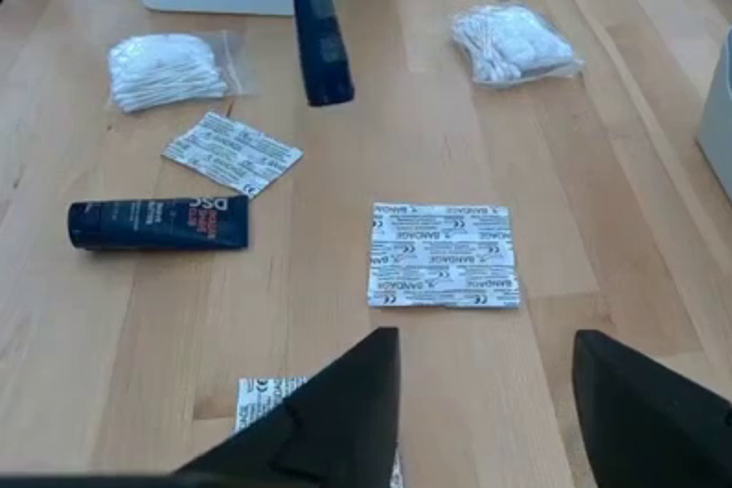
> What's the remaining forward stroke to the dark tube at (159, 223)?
Roughly 10.0in.
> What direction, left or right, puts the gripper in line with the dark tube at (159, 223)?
Left.
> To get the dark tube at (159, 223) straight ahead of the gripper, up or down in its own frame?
Down.
